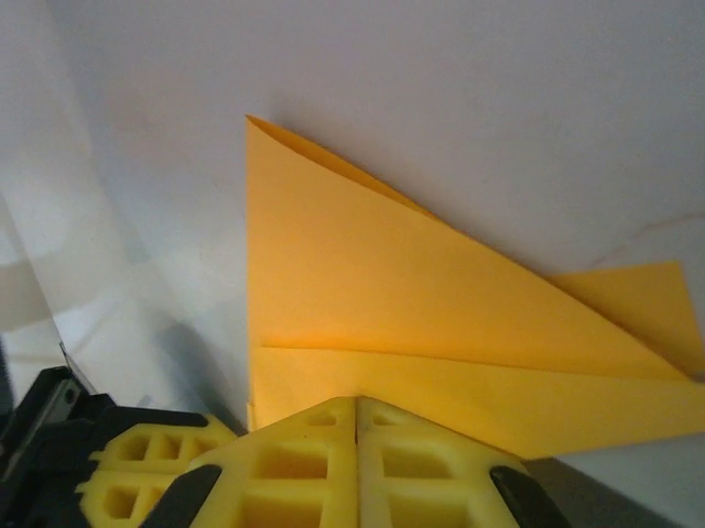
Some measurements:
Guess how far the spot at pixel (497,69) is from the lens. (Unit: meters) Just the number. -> 0.057
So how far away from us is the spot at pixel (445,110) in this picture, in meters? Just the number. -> 0.064
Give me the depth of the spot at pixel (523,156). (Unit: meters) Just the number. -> 0.058
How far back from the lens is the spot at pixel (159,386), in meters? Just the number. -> 0.260
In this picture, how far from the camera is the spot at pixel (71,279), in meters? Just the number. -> 0.373
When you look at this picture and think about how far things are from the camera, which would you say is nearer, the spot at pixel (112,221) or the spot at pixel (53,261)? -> spot at pixel (112,221)
